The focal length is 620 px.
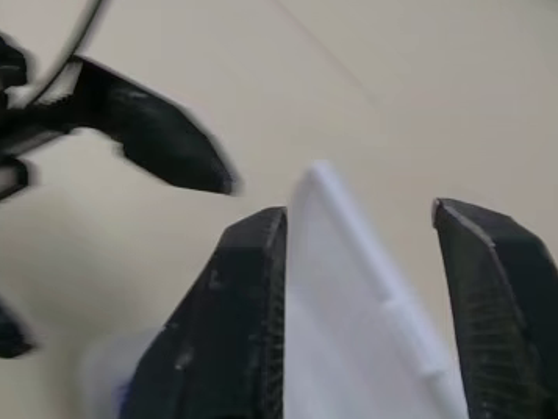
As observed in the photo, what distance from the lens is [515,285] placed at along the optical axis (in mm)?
70

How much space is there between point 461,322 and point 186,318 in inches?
1.58

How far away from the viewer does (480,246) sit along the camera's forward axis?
0.078 meters

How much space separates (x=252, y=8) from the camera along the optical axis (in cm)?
59.9

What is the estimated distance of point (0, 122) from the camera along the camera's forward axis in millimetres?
211

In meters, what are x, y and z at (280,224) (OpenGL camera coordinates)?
(0.000, -0.002, -0.091)

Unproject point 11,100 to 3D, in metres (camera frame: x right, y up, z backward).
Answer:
(-0.098, 0.040, -0.226)

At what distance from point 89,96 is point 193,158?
0.176ft

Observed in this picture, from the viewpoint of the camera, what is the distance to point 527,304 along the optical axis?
0.222ft

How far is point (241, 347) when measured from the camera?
0.066 metres

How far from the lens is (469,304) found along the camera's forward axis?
0.083 metres

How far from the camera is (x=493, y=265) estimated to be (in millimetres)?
74

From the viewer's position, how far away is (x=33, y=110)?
222mm

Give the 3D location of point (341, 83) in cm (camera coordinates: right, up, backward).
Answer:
(5.2, 10.4, -50.0)
